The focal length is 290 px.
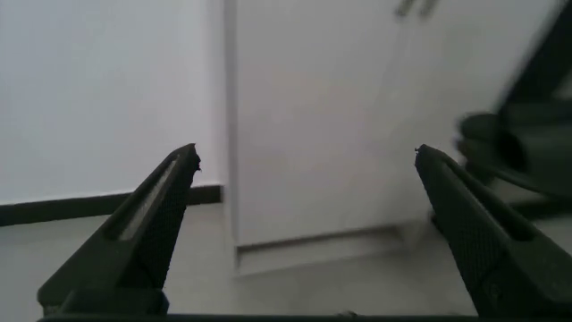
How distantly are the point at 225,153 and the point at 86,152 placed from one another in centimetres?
36.9

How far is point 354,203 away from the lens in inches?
22.68

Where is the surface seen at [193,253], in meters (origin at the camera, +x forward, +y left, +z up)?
(0.652, 0.208, -0.201)

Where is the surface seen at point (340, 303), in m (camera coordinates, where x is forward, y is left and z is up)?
(0.624, -0.119, -0.301)

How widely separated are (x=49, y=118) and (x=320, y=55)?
0.512 m

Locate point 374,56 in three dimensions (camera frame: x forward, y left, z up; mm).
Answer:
(375, -115, 139)

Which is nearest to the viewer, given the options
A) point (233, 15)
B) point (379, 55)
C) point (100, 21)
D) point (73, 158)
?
point (233, 15)

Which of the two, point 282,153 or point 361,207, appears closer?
point 282,153

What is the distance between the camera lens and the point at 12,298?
1.807 feet

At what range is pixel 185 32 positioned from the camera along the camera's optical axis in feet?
1.664

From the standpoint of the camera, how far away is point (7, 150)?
0.542 m

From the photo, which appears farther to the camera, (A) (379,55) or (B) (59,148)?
(B) (59,148)

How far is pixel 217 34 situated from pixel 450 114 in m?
0.384

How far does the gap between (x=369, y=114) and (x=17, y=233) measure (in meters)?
0.780

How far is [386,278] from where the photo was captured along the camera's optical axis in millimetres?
678

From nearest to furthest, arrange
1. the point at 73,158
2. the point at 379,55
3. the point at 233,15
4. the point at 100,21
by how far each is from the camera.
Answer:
the point at 233,15, the point at 379,55, the point at 100,21, the point at 73,158

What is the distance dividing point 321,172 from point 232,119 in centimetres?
18.6

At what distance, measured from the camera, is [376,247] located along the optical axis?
2.401 feet

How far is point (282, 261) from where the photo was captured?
663mm

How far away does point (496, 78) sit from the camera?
451 mm

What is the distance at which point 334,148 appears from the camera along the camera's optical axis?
461 millimetres

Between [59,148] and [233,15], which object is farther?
[59,148]

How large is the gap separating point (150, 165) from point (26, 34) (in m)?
0.303
